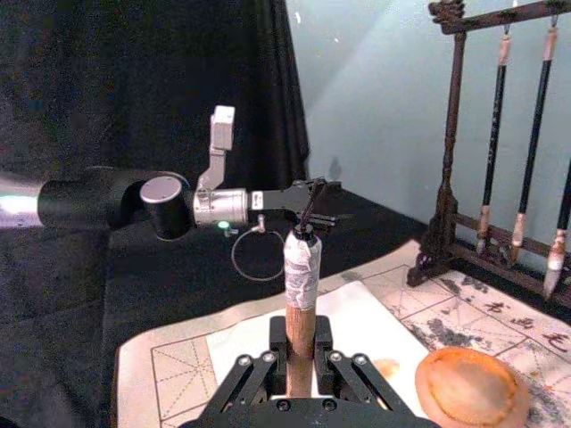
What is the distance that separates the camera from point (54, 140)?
83.7 cm

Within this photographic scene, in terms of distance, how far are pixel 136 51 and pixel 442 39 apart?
2.326 feet

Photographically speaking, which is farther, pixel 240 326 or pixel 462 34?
pixel 240 326

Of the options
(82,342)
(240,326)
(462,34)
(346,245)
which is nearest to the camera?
(462,34)

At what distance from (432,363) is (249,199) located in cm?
31.6

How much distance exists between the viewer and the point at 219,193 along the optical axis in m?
0.514

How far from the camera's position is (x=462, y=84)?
22.10 inches

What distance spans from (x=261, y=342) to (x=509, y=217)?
42.4cm

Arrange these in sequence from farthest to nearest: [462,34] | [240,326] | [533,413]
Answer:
[240,326]
[462,34]
[533,413]

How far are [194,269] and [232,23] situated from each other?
716 mm

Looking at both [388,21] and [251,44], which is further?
[251,44]

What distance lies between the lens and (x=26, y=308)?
87.1cm

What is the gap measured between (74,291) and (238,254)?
536mm

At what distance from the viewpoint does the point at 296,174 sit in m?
1.134

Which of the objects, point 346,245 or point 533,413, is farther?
point 346,245

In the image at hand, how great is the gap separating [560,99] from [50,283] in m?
1.090

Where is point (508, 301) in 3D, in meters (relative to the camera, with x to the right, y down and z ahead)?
(0.294, 0.115, 0.456)

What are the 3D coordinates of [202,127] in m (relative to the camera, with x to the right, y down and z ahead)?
(-0.230, -0.247, 1.003)

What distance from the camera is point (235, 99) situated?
1.028 meters

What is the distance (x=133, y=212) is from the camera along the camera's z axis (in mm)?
545

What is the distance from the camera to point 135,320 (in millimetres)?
508

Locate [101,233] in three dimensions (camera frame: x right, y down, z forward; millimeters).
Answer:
(-475, 49, 912)

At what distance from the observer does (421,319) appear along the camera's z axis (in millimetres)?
446
